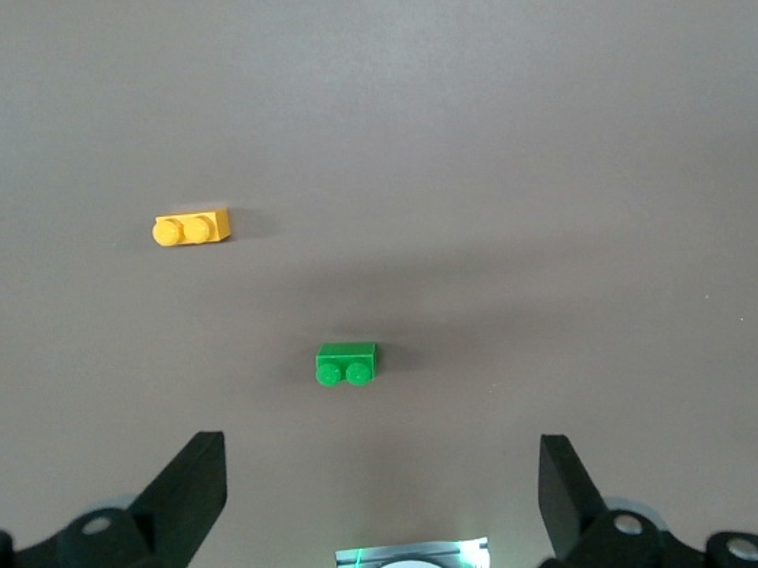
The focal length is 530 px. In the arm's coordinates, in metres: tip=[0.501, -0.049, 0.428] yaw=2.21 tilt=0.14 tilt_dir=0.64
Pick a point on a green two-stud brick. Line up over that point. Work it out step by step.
Green two-stud brick: pixel (352, 362)
Going straight down, the gripper lands at: (409, 210)
Offset right in the image ≈ -0.064 m
Offset up in the image ≈ -0.156 m
Image right, in the arm's axes = (cos(yaw), sin(yaw)) = (cos(2.21), sin(2.21)) = (-0.597, 0.803)
Image up, in the arm's axes = (-sin(yaw), cos(yaw)) = (-0.803, -0.597)
Move = offset right × image right + offset up × image up = -0.064 × (-0.597, 0.803) + (-0.156) × (-0.803, -0.597) = (0.163, 0.042) m
Goal = tip + move = (0.501, -0.049) + (0.163, 0.042) = (0.664, -0.007) m
Length of the move = √(0.163² + 0.042²) = 0.168 m
Lined up before the move (within 0.02 m)? 0.168 ≥ 0.02, so no
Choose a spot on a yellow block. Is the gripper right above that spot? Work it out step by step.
Yellow block: pixel (197, 228)
Going straight down, the gripper lands at: (409, 210)
Offset right in the image ≈ -0.213 m
Offset up in the image ≈ -0.005 m
Image right, in the arm's axes = (cos(yaw), sin(yaw)) = (cos(2.21), sin(2.21)) = (-0.597, 0.803)
Image up, in the arm's axes = (-sin(yaw), cos(yaw)) = (-0.803, -0.597)
Move = offset right × image right + offset up × image up = -0.213 × (-0.597, 0.803) + (-0.005) × (-0.803, -0.597) = (0.131, -0.168) m
Goal = tip + move = (0.501, -0.049) + (0.131, -0.168) = (0.632, -0.217) m
Length of the move = √(0.131² + (-0.168)²) = 0.213 m
Lined up (within 0.02 m)? 0.213 ≥ 0.02, so no
